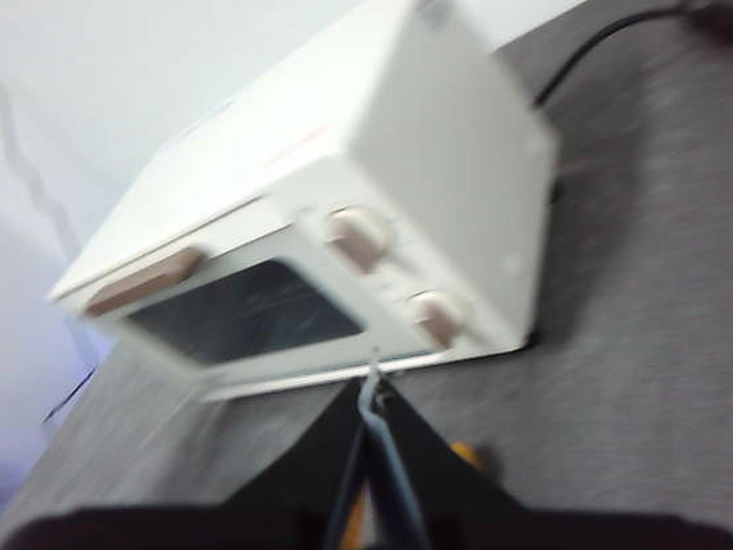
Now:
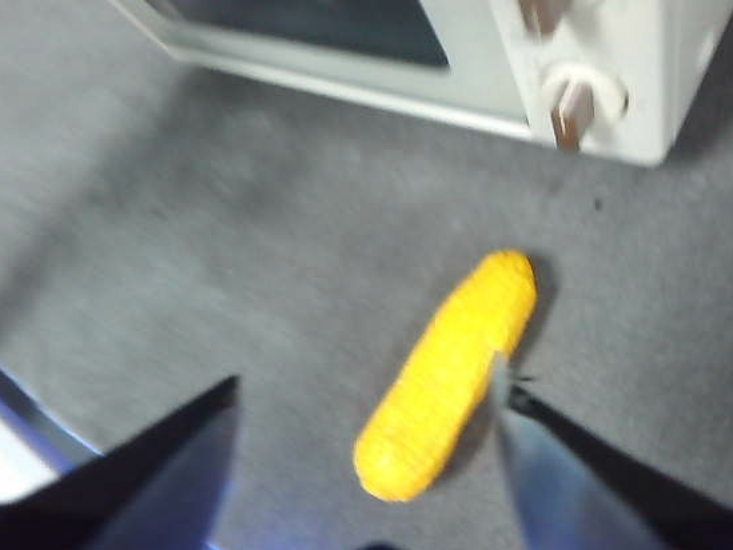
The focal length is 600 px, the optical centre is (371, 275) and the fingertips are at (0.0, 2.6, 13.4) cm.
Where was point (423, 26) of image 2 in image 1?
[336, 307]
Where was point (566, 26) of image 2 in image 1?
[393, 268]
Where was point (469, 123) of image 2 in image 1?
[401, 367]
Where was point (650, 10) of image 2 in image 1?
[425, 240]
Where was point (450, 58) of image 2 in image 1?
[366, 323]
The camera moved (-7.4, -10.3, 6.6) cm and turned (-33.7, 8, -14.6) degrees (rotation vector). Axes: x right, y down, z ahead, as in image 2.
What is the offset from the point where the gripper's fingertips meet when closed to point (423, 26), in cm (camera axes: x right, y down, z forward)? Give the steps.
Same point in image 1: (336, 307)
Lens distortion: small
Corrected for the turn = (336, 307) rotated by (33.7, -8, 14.6) degrees = (279, -105)
Parallax in x = 279 − 423 = -144 px
Pixels from centre = 279 − 371 = -92 px
Depth = (focal length × move right − pixels from centre × move ahead) ÷ parallax = (600 × (-7.4) − (-92) × 6.6) ÷ (-144) = (-4440 − (-607.2)) ÷ (-144) = -3832.8 ÷ (-144) = 26.6 cm
Right of the camera = (x − centre x) × depth ÷ focal length = (423 − 371) × 26.6 ÷ 600 = 2.3 cm
Down from the camera = (y − centre y) × depth ÷ focal length = (26 − 275) × 26.6 ÷ 600 = -11.0 cm
Offset = (right, down, depth) − fingertips = (2.3, -11.0, 26.6) − (0.0, 2.6, 13.4) = (2.3, -13.6, 13.2) cm
Between the fingers? no
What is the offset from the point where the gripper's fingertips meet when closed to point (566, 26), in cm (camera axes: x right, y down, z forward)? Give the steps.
Same point in image 1: (393, 268)
Lens distortion: small
Corrected for the turn = (393, 268) rotated by (33.7, -8, 14.6) degrees = (357, -137)
Parallax in x = 357 − 566 = -209 px
Pixels from centre = 357 − 371 = -14 px
Depth = (focal length × move right − pixels from centre × move ahead) ÷ parallax = (600 × (-7.4) − (-14) × 6.6) ÷ (-209) = (-4440 − (-92.4)) ÷ (-209) = -4347.6 ÷ (-209) = 20.8 cm
Right of the camera = (x − centre x) × depth ÷ focal length = (566 − 371) × 20.8 ÷ 600 = 6.8 cm
Down from the camera = (y − centre y) × depth ÷ focal length = (26 − 275) × 20.8 ÷ 600 = -8.6 cm
Offset = (right, down, depth) − fingertips = (6.8, -8.6, 20.8) − (0.0, 2.6, 13.4) = (6.8, -11.2, 7.4) cm
Between the fingers? no
